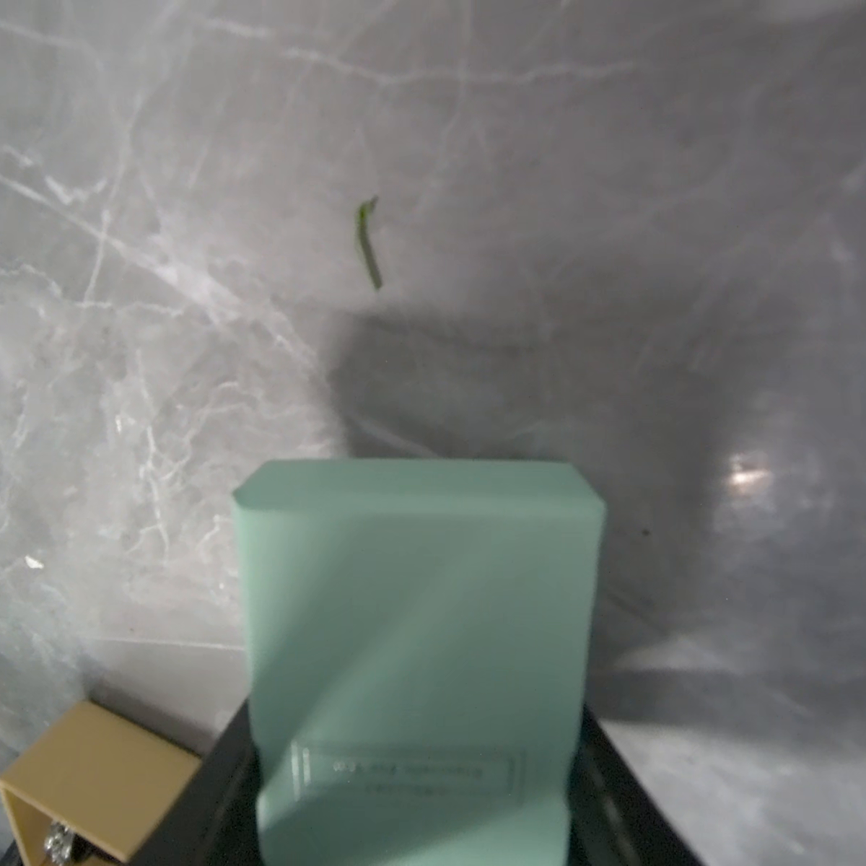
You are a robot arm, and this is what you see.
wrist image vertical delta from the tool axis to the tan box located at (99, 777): 2.2 inches down
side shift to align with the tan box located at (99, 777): 3.3 inches to the left
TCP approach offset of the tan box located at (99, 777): 0.7 inches
